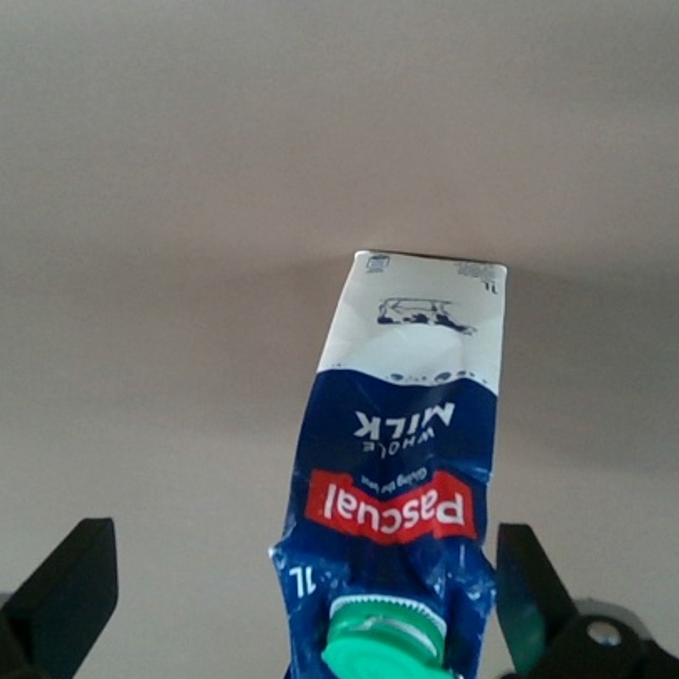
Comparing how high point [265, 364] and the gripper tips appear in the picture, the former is higher.
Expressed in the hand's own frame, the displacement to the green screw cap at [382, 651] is 1.7 centimeters to the right, 2.5 centimeters down and 0.9 centimeters back.
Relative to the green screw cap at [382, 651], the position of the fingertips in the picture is higher.
